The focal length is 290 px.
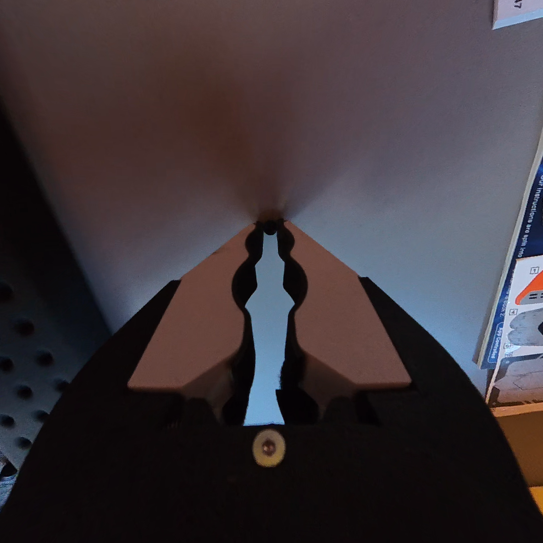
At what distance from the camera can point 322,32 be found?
4.50 inches

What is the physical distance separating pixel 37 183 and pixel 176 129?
76mm

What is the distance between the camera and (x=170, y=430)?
0.183ft

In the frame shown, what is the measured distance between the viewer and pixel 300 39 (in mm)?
116

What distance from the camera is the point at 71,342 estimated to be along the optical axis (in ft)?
0.536

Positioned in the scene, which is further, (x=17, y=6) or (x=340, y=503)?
(x=17, y=6)

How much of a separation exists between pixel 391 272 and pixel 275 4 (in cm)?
14.2

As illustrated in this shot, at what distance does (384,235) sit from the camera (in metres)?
0.157

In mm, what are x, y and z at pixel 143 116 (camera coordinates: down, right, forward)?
(-74, -60, 129)

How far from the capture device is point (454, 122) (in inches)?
5.15

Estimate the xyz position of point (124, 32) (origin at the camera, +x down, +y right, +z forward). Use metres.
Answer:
(-0.102, -0.062, 0.114)

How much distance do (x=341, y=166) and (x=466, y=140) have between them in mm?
62

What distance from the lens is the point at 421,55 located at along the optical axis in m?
0.118

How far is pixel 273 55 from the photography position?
0.388 ft

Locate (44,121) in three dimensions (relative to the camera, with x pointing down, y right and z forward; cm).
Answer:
(-7.1, -10.6, 12.9)

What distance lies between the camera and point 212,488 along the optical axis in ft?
0.159

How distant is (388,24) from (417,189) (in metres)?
0.075

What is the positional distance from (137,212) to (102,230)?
0.073ft

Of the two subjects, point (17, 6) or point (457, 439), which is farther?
point (17, 6)

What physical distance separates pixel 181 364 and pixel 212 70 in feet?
0.402
